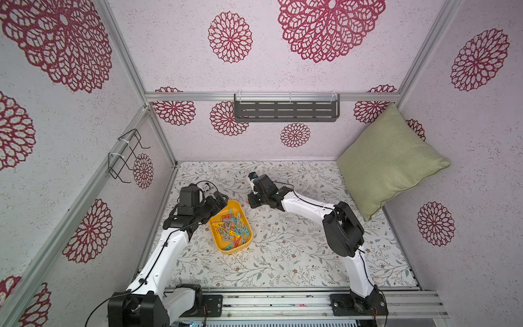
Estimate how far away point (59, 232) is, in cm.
54.7
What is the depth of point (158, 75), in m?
0.890
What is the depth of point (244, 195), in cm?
108.9
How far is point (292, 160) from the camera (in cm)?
125.9
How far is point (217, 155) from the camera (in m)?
1.255
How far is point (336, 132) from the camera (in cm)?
114.7
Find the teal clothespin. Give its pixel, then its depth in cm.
(238, 229), 94.0 cm
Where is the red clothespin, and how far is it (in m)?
(237, 240), 0.913 m
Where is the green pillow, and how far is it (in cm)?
(388, 158), 87.5 cm
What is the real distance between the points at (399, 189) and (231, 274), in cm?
78.8
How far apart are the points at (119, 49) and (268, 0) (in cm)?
58.8
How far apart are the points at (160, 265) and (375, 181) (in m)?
0.886
